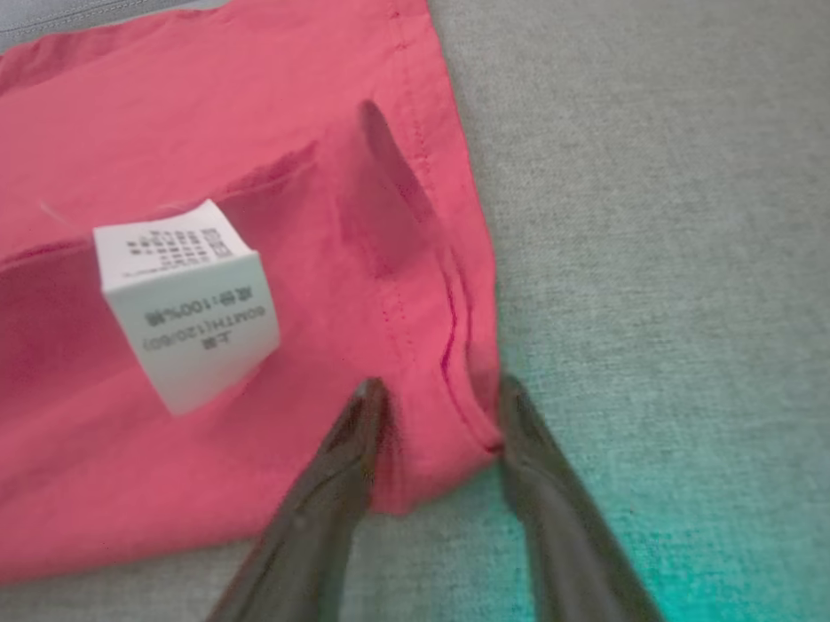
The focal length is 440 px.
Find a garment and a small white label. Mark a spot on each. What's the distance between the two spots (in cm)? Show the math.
Garment: at (431, 444), depth ~ 9.5 cm
Small white label: at (187, 303), depth ~ 8.5 cm
Offset in the image plane ~ 5.6 cm
Depth offset = 9.5 - 8.5 = 1.0 cm
Total distance = sqrt(offset in the image plane**2 + depth offset**2) = sqrt(5.6**2 + 1.0**2) = 5.7 cm
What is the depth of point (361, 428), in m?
0.091
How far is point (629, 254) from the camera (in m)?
0.112
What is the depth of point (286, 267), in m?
0.123
